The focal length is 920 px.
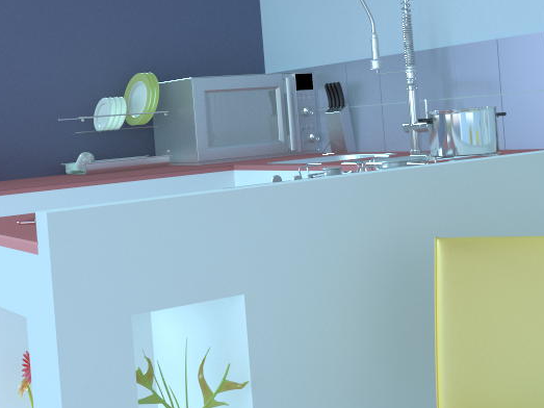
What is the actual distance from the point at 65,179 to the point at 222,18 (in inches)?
47.9

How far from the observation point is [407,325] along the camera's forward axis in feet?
5.95

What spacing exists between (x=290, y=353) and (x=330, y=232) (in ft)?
0.74

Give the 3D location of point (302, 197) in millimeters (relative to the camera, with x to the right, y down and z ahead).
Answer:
(53, -13, 1660)

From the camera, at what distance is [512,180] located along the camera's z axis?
1.97 m

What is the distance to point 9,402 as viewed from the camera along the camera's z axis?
5.67ft

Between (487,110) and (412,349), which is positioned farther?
(487,110)

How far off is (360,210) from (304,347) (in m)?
0.27

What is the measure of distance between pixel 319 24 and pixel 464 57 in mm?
827

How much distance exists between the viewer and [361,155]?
11.8ft

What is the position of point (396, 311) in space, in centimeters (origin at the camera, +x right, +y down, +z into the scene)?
(23, 20, 180)

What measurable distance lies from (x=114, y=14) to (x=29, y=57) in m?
0.43

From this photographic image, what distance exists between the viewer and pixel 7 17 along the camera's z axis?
140 inches

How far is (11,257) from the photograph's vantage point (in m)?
1.54

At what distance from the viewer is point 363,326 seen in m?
1.75

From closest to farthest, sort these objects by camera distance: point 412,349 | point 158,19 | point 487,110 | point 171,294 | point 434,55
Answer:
point 171,294, point 412,349, point 487,110, point 434,55, point 158,19

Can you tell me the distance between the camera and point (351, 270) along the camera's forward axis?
1.73 meters

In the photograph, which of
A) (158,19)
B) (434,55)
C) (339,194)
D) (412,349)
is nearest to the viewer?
(339,194)

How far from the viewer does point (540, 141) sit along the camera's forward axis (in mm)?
3060

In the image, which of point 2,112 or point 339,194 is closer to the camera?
point 339,194

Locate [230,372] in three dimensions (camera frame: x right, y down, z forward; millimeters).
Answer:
(-75, 296, 1661)

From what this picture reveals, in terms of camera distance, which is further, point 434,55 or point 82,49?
point 82,49

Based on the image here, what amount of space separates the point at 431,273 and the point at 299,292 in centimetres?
32
